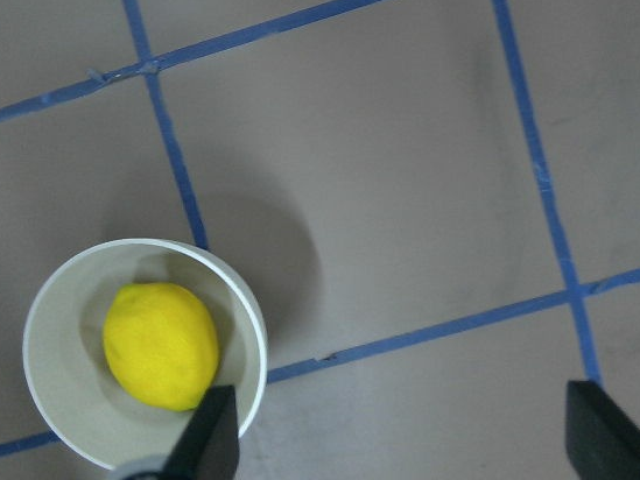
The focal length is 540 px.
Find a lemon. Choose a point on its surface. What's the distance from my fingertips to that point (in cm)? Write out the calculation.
Where the fingertips would meet: pixel (398, 397), depth ≈ 16.0 cm
Lemon: pixel (160, 340), depth ≈ 35.2 cm
Ahead = object depth − fingertip depth = 35.2 − 16.0 = 19.2 cm
Right of the fingertips ≈ -14.0 cm
Down from the fingertips ≈ 3.2 cm
Distance = √(ahead² + right² + down²) = √(19.2² + (-14.0)² + 3.2²) = 24.0 cm
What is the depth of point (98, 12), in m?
0.370
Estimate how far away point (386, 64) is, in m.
0.368
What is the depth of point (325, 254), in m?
0.385
